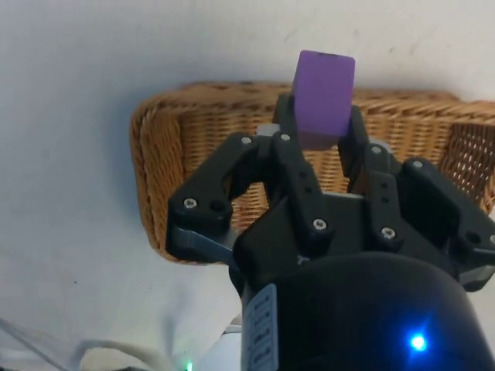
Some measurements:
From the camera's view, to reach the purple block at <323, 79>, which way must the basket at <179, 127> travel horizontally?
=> right
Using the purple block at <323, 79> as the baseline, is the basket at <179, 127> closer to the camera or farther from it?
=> farther
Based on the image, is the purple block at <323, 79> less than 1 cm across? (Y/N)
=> N
